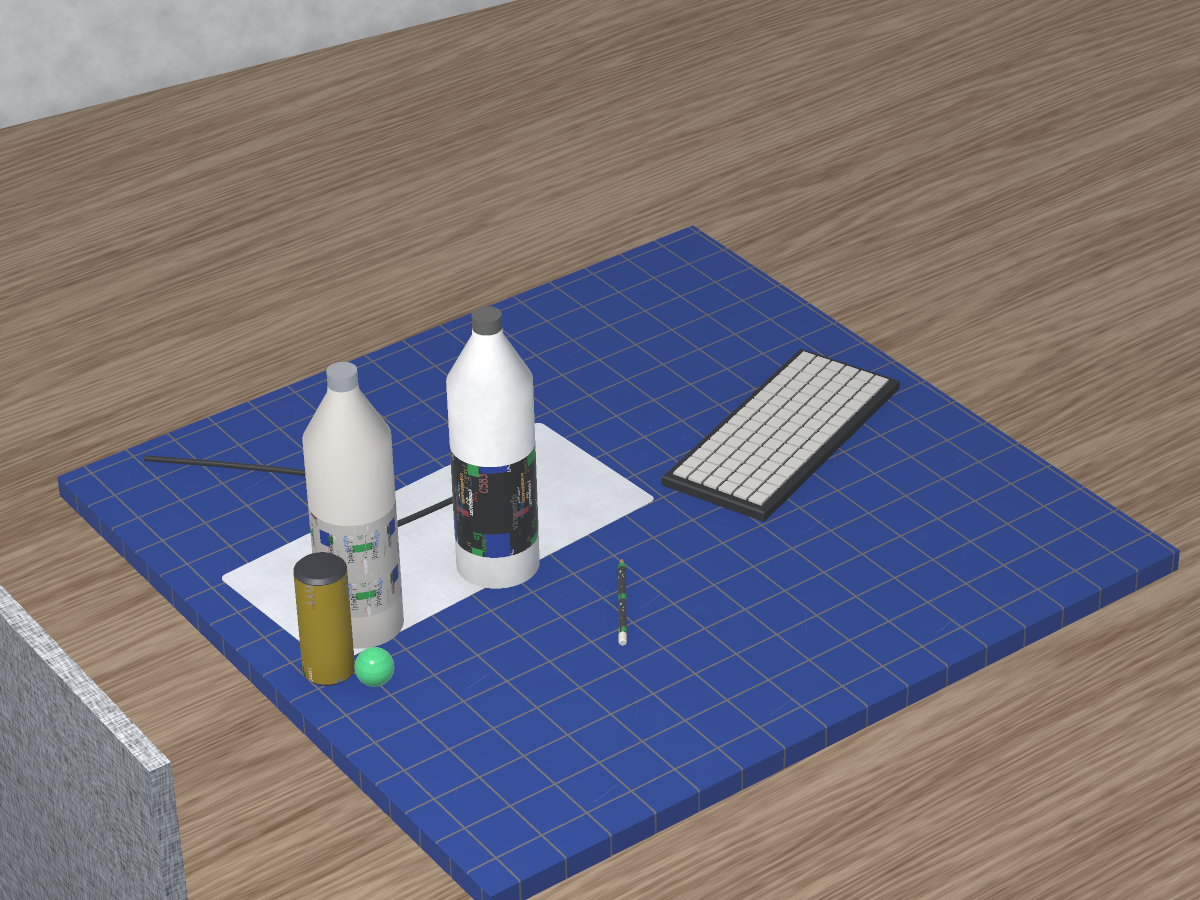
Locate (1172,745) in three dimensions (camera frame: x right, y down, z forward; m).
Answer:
(0.747, 0.385, 4.159)

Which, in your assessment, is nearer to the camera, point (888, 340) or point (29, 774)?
point (29, 774)

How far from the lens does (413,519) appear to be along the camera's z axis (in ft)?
11.244

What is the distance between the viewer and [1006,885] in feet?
12.946

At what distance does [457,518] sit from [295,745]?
97.3 cm

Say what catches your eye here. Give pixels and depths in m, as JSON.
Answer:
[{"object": "bottle", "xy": [356, 503], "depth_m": 3.148}, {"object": "pen", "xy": [622, 603], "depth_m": 3.292}]

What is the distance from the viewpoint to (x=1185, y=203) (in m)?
5.294

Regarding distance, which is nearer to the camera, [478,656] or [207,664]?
[478,656]

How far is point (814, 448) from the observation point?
3500 mm

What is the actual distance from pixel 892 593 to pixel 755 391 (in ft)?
1.254

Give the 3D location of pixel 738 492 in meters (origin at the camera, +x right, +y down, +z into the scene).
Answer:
(0.149, 0.046, 3.435)

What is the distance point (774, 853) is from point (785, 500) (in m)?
0.717

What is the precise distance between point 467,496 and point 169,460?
0.424 meters

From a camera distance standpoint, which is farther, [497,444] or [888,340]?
[888,340]

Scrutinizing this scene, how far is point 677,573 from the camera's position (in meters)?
3.346

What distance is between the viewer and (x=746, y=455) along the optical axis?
3.492 meters

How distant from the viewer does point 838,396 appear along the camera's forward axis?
358.3 centimetres

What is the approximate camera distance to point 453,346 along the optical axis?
146.23 inches
